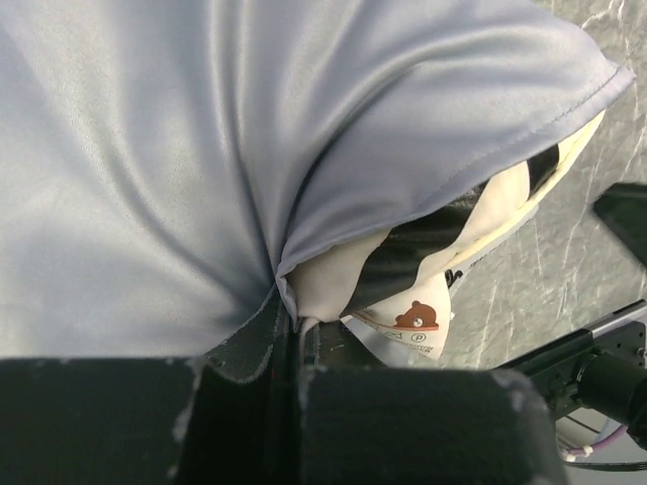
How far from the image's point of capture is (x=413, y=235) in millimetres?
114

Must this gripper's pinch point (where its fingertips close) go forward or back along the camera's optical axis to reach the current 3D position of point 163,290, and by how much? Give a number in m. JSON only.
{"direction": "forward", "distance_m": 0.038}

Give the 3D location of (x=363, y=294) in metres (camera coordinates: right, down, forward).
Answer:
(0.012, 0.014, 0.115)

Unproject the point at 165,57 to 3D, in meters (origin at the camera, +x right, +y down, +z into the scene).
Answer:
(-0.067, -0.080, 0.167)

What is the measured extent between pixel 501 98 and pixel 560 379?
0.417 meters

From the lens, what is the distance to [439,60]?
12.5 cm

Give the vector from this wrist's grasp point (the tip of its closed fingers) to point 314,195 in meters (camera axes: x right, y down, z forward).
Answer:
(0.004, -0.034, -0.017)

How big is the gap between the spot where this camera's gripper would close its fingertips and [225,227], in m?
0.055

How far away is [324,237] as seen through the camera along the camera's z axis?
0.118 m

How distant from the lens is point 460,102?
117 millimetres

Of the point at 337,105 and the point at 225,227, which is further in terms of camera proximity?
the point at 225,227

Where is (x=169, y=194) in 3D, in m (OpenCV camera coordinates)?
(-0.069, -0.023, 0.178)

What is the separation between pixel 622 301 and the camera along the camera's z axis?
46.3 centimetres

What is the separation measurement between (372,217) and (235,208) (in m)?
0.083

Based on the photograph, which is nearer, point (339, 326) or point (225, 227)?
point (339, 326)

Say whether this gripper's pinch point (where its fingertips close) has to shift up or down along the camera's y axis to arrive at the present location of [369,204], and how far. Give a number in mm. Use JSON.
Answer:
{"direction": "up", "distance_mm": 29}

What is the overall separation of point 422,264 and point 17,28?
7.07 inches

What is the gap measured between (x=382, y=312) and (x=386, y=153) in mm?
50

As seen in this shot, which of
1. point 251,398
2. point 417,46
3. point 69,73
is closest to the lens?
point 251,398

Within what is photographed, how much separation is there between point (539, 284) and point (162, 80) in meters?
0.392

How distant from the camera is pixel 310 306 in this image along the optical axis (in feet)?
0.372

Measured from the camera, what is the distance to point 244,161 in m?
0.168

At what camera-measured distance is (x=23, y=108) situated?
0.164 m

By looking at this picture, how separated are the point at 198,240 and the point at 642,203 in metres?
0.220

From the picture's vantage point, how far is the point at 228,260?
184 mm

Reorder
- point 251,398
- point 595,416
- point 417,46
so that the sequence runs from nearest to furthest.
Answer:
point 251,398
point 417,46
point 595,416

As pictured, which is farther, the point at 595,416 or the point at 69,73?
the point at 595,416
